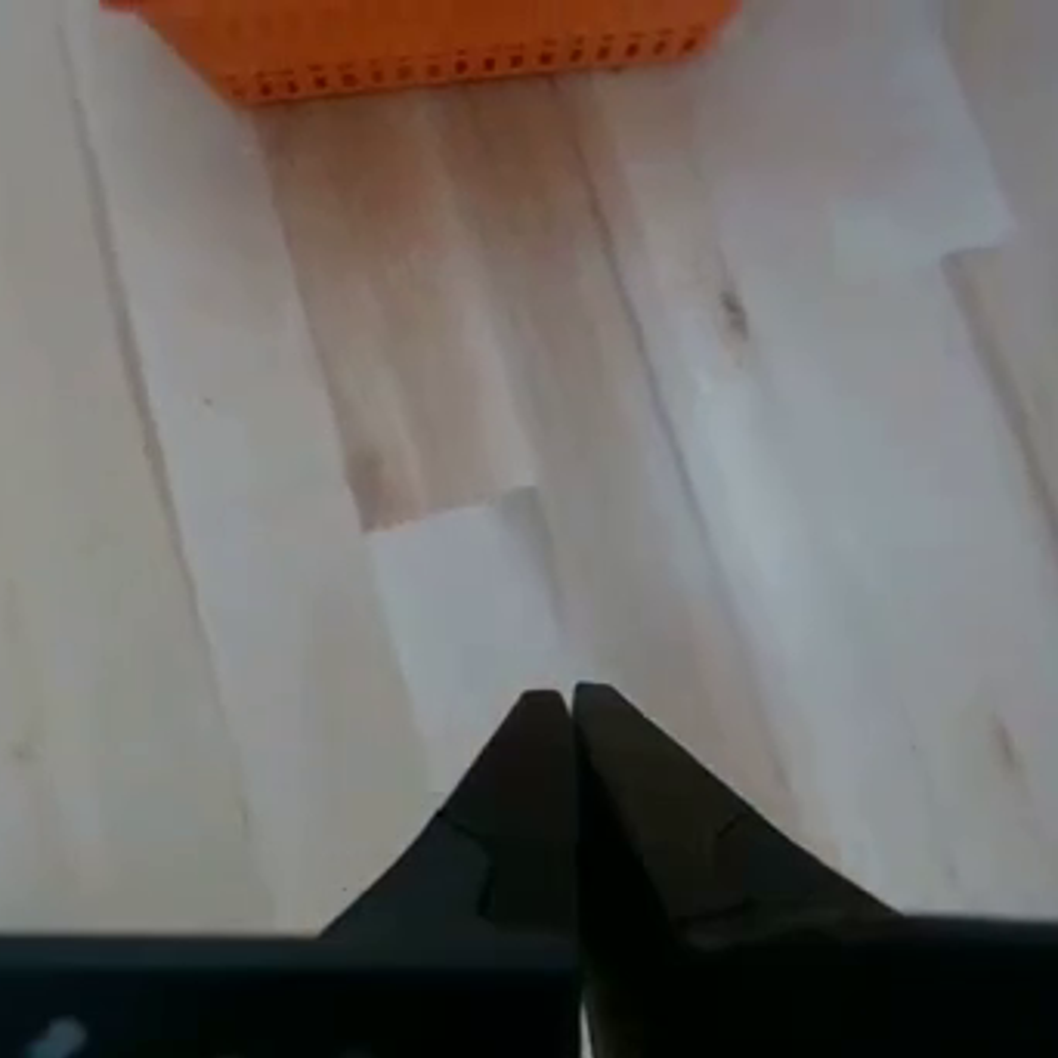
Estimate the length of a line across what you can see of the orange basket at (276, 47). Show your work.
Physical span ≈ 12.6 cm
Edge pixels: (177, 52), (694, 52)
Span in the image = 694 − 177 = 517 px
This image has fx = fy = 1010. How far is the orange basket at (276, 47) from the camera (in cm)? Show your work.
Depth = focal length × physical span ÷ span in the image = 1010 × 12.6 ÷ 517 = 24.6 cm
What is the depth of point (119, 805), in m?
0.23
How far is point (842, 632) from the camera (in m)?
0.23
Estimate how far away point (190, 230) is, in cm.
25.4
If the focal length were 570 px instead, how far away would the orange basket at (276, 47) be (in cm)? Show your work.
Depth = focal length × physical span ÷ span in the image = 570 × 12.6 ÷ 517 = 13.9 cm
